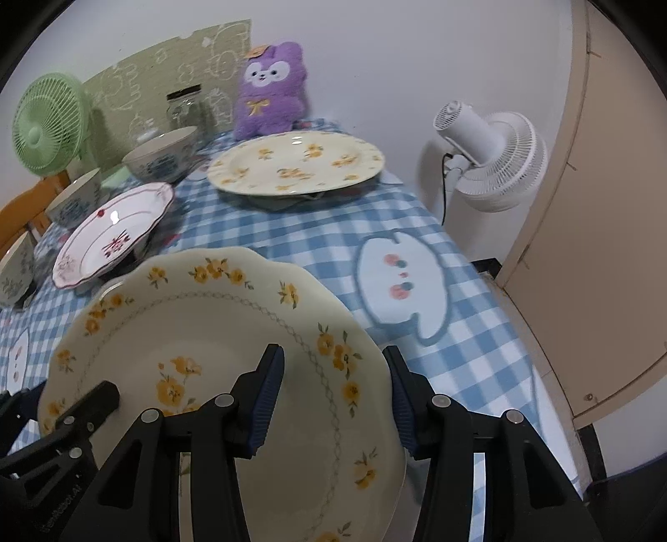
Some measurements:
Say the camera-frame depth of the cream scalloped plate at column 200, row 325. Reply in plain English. The cream scalloped plate at column 200, row 325 has a depth from the camera of 14.5 cm.
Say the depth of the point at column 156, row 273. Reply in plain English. The point at column 156, row 273 has a depth from the camera of 14.5 cm.
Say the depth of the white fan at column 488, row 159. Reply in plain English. The white fan at column 488, row 159 has a depth from the camera of 44.8 cm.
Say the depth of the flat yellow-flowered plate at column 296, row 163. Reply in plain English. The flat yellow-flowered plate at column 296, row 163 has a depth from the camera of 30.9 cm.
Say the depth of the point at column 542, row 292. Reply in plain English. The point at column 542, row 292 has a depth from the camera of 85.0 cm.
